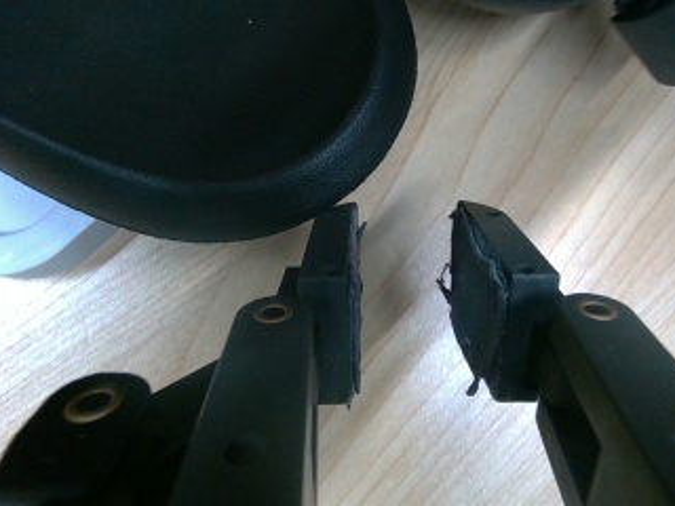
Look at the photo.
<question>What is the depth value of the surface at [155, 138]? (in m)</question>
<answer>About 0.095 m</answer>
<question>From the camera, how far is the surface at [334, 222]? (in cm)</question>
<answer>About 9.4 cm</answer>
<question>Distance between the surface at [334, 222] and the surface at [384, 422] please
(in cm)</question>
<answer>About 6.2 cm</answer>
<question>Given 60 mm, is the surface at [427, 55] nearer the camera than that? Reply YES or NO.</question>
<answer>NO</answer>
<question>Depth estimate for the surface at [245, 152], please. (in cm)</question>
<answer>About 9.5 cm</answer>
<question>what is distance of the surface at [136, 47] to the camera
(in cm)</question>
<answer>About 9.9 cm</answer>
